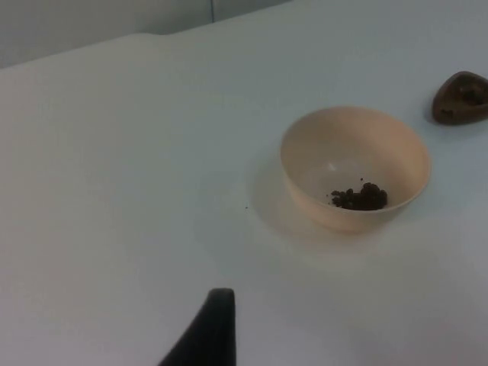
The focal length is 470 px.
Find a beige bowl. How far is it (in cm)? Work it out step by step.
Location: (336, 146)
Endpoints: (299, 206), (401, 122)
Span in the image = √((401 − 299)² + (206 − 122)²) = 132 px
Actual span ≈ 13.9 cm
Distance from the camera = focal length × actual span ÷ span in the image = 470 × 13.9 ÷ 132 = 49.5 cm
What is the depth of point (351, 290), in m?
0.44
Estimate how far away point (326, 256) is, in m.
0.46
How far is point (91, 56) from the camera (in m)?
0.70
